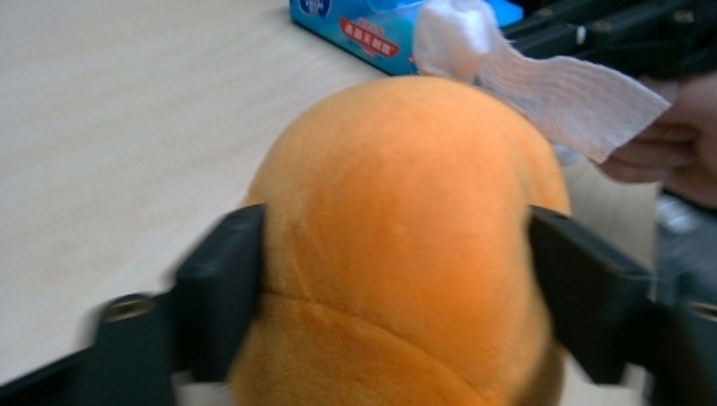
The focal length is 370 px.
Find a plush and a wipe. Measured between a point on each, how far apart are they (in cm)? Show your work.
Plush: at (405, 175), depth ≈ 8.2 cm
Wipe: at (589, 105), depth ≈ 10.5 cm
Difference across the image ≈ 6.0 cm
Depth difference = 10.5 - 8.2 = 2.3 cm
Straight-line distance = sqrt(difference across the image^2 + depth difference^2) = sqrt(6.0^2 + 2.3^2) = 6.4 cm
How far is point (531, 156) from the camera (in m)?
0.10
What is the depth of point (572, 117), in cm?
10.9
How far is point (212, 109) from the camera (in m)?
0.25
